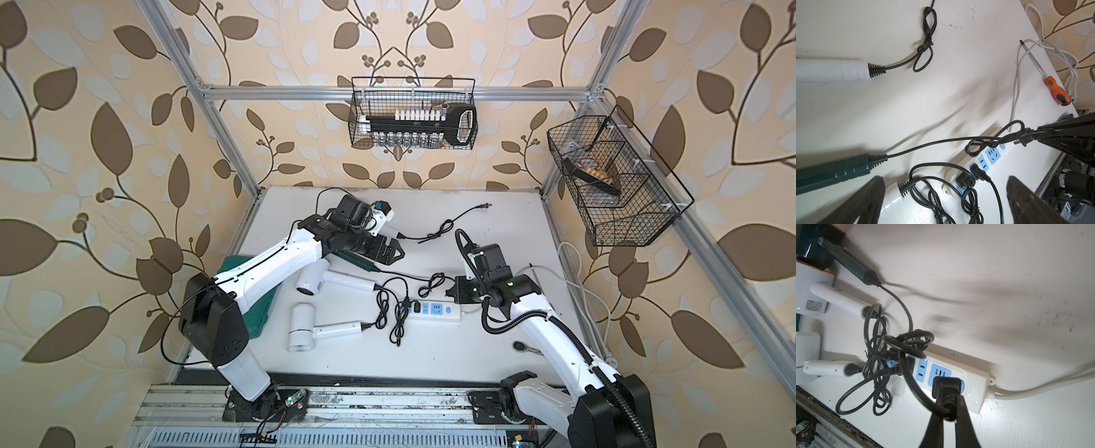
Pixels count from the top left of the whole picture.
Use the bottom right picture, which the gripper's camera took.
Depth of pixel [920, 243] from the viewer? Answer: About 24.1cm.
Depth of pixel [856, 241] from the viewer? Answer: About 30.3cm.
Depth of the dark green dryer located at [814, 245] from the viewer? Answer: About 28.5cm.
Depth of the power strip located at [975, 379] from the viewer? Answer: About 17.3cm.
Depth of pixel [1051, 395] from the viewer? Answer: About 16.6cm.
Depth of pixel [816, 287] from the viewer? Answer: About 28.4cm.
